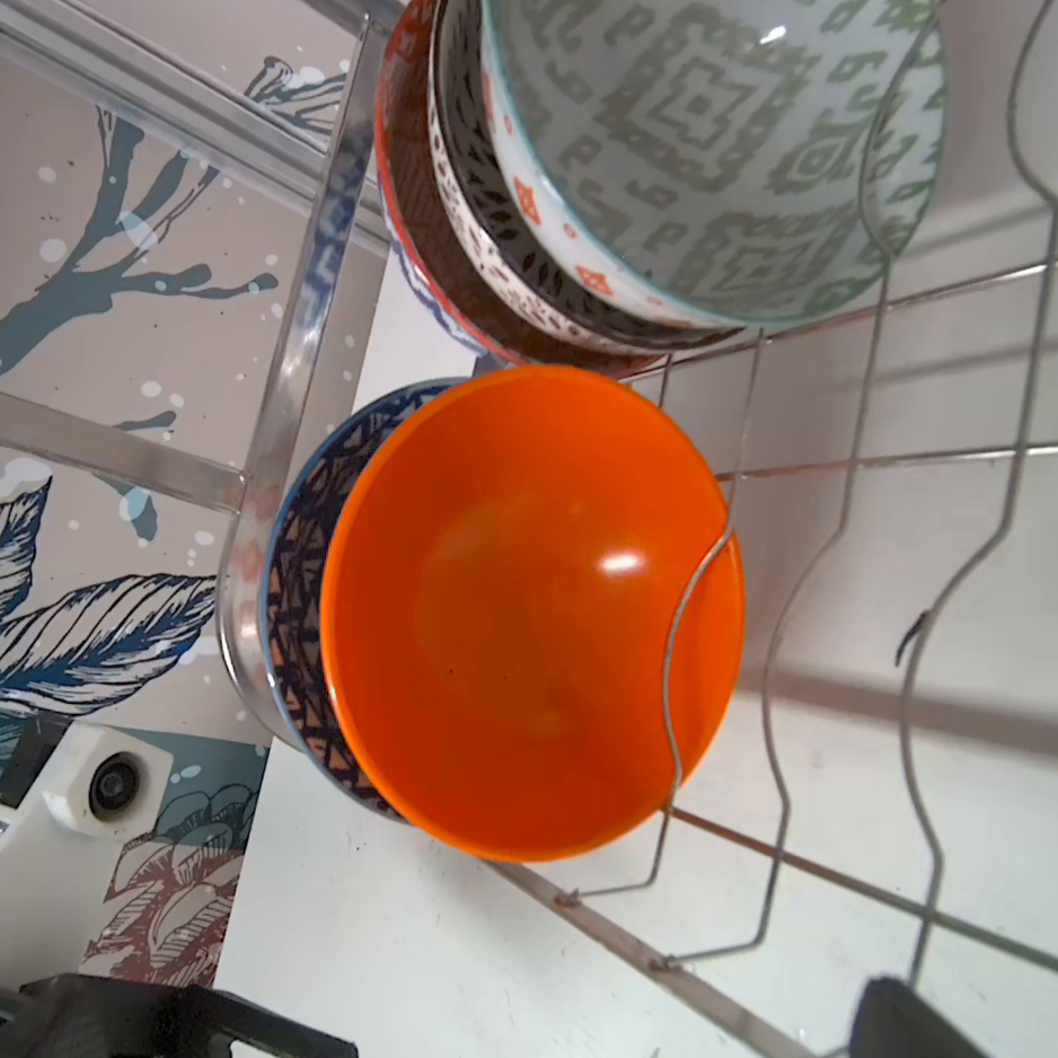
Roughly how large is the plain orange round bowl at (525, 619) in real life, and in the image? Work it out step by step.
Actual size ≈ 11.2 cm
Edge pixels: (533, 366), (533, 863)
Size in the image = 863 − 366 = 497 px
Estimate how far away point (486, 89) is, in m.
0.165
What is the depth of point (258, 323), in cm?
66.1
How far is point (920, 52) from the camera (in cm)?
18.6
